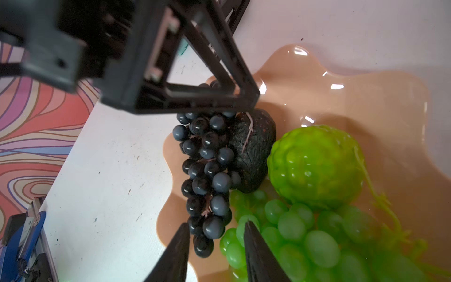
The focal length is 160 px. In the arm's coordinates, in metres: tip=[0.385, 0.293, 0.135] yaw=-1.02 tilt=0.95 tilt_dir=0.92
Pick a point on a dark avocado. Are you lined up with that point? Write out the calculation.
Dark avocado: at (254, 151)
Spot straight below the gripper: (236, 225)
Offset right in the image ~ 0.015 m
Offset up in the image ~ 0.061 m
Image right, in the arm's axes = (cos(yaw), sin(yaw)) = (cos(-1.02), sin(-1.02)) = (0.523, -0.852)
Image up, in the arm's axes = (-sin(yaw), cos(yaw)) = (0.852, 0.523)
Move = offset right * image right + offset up * image up = 0.015 * (0.523, -0.852) + 0.061 * (0.852, 0.523) = (0.060, 0.019) m
New position = tip + move = (0.385, 0.293) + (0.060, 0.019) = (0.445, 0.312) m
Length of the move = sqrt(0.060**2 + 0.019**2) = 0.063 m
Lined up (within 0.02 m)? 0.063 >= 0.02, so no
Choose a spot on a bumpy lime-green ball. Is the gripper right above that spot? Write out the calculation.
Bumpy lime-green ball: at (315, 166)
Spot straight below the gripper: (236, 225)
Offset right in the image ~ 0.062 m
Offset up in the image ~ 0.037 m
Image right, in the arm's axes = (cos(yaw), sin(yaw)) = (cos(-1.02), sin(-1.02)) = (0.523, -0.852)
Image up, in the arm's axes = (-sin(yaw), cos(yaw)) = (0.852, 0.523)
Move = offset right * image right + offset up * image up = 0.062 * (0.523, -0.852) + 0.037 * (0.852, 0.523) = (0.064, -0.033) m
New position = tip + move = (0.385, 0.293) + (0.064, -0.033) = (0.449, 0.260) m
Length of the move = sqrt(0.064**2 + (-0.033)**2) = 0.072 m
Lined up (within 0.02 m)? 0.072 >= 0.02, so no
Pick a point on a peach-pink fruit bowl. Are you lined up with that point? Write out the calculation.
Peach-pink fruit bowl: at (342, 97)
Spot straight below the gripper: (236, 225)
Offset right in the image ~ 0.100 m
Offset up in the image ~ 0.099 m
Image right, in the arm's axes = (cos(yaw), sin(yaw)) = (cos(-1.02), sin(-1.02)) = (0.523, -0.852)
Image up, in the arm's axes = (-sin(yaw), cos(yaw)) = (0.852, 0.523)
Move = offset right * image right + offset up * image up = 0.100 * (0.523, -0.852) + 0.099 * (0.852, 0.523) = (0.137, -0.033) m
New position = tip + move = (0.385, 0.293) + (0.137, -0.033) = (0.522, 0.260) m
Length of the move = sqrt(0.137**2 + (-0.033)**2) = 0.141 m
Lined up (within 0.02 m)? 0.141 >= 0.02, so no
